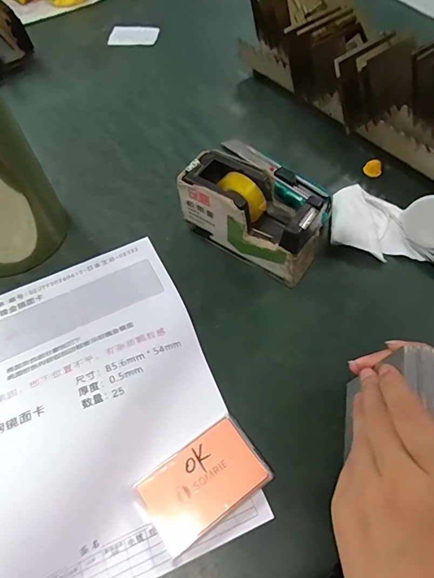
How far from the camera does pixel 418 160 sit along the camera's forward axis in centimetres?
43.2

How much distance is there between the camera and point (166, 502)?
0.928ft

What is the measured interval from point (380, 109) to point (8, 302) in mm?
476

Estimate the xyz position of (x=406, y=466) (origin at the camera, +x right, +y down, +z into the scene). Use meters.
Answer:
(0.096, 0.090, 0.198)

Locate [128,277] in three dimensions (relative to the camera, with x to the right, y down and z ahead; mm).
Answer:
(-90, -12, 394)

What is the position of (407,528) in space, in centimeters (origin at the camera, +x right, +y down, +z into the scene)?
(9.0, 11.3, 18.4)

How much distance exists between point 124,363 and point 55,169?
0.274 metres

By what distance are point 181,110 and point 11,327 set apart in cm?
35.7

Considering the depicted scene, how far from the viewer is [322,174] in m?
0.461

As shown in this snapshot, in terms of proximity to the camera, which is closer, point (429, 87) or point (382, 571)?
point (382, 571)

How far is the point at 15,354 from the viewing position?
0.349 meters

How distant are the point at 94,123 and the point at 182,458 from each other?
43.8 cm

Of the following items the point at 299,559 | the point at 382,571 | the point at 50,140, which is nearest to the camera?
the point at 382,571

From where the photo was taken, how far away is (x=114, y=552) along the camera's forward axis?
28.2 centimetres

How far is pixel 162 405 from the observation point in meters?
0.324

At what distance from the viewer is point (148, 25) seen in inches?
25.62

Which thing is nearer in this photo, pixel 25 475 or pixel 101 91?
pixel 25 475

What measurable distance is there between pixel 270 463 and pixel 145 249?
0.798 ft

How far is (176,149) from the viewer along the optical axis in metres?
0.497

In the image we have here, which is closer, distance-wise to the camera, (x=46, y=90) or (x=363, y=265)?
(x=363, y=265)

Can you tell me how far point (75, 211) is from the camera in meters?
0.443

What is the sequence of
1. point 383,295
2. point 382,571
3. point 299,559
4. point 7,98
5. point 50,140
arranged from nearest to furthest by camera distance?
point 382,571
point 299,559
point 383,295
point 50,140
point 7,98

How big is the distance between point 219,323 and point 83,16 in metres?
0.654
